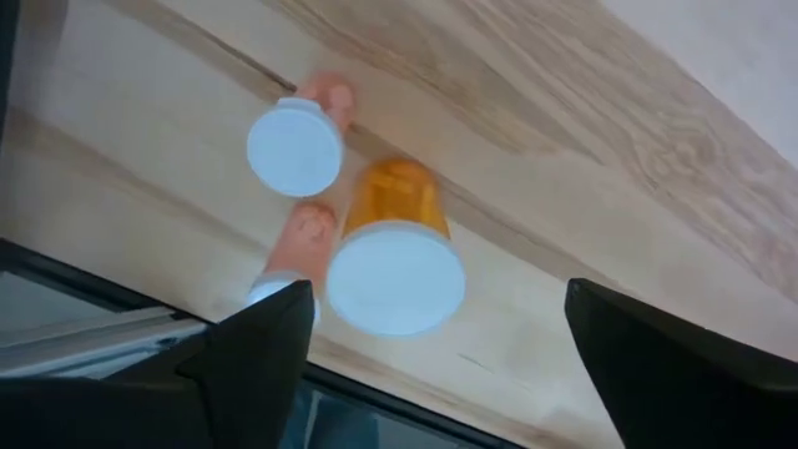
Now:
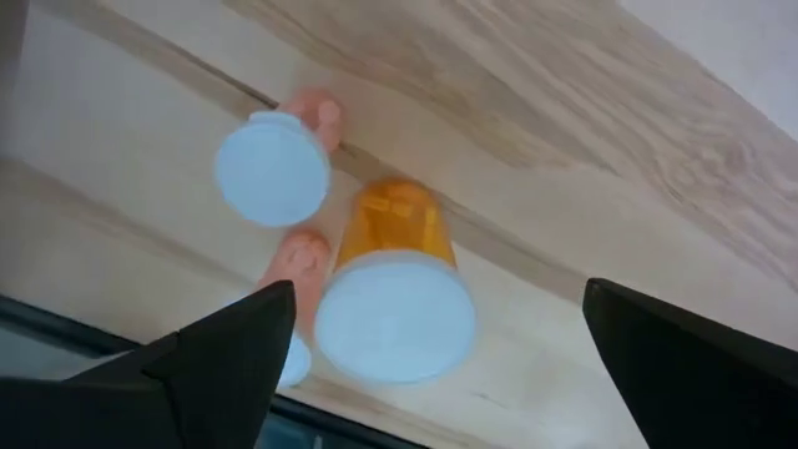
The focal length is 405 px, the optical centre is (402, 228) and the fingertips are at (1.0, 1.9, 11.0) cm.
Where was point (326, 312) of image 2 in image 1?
[334, 271]
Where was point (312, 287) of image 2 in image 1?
[320, 253]
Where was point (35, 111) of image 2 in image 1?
[71, 82]
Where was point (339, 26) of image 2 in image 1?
[355, 19]
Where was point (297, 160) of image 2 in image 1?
[317, 141]
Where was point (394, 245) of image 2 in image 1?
[395, 216]
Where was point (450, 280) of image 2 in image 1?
[444, 250]
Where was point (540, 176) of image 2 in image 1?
[530, 160]
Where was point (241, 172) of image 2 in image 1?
[269, 150]
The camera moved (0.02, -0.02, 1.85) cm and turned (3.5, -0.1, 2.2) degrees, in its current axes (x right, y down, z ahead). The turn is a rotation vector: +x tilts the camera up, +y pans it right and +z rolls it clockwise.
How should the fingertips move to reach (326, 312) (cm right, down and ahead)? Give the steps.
Same point in image 1: (334, 271)
Lens distortion: small
Corrected for the turn = (334, 271) rotated by (-3.5, 0.1, -2.2) degrees = (336, 299)
Parallax in y = 299 - 312 = -13 px
Pixels from centre = 299 - 228 = 71 px
Depth = (focal length × move down - pixels from centre × move ahead) / parallax = (405 × (-0.02) - 71 × 1.85) / (-13) = (-8.1 - 131.35) / (-13) = -139.45 / (-13) = 10.7 cm
Right of the camera = (x - centre x) × depth / focal length = (326 - 402) × 10.7 / 405 = -2.0 cm
Down from the camera = (y - centre y) × depth / focal length = (312 - 228) × 10.7 / 405 = 2.2 cm
Offset = (right, down, depth) - fingertips = (-2.0, 2.2, 10.7) - (1.0, 1.9, 11.0) = (-3.0, 0.3, -0.3) cm
Between the fingers? maybe
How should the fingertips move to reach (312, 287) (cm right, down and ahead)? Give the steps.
Same point in image 1: (320, 253)
Lens distortion: small
Corrected for the turn = (320, 253) rotated by (-3.5, 0.1, -2.2) degrees = (322, 281)
Parallax in x = 322 - 312 = 10 px
Pixels from centre = 322 - 402 = -80 px
Depth = (focal length × move right - pixels from centre × move ahead) / parallax = (405 × 0.02 - (-80) × 1.85) / 10 = (8.1 - (-148)) / 10 = 156.1 / 10 = 15.6 cm
Right of the camera = (x - centre x) × depth / focal length = (312 - 402) × 15.6 / 405 = -3.5 cm
Down from the camera = (y - centre y) × depth / focal length = (287 - 228) × 15.6 / 405 = 2.3 cm
Offset = (right, down, depth) - fingertips = (-3.5, 2.3, 15.6) - (1.0, 1.9, 11.0) = (-4.5, 0.4, 4.6) cm
Between the fingers? no
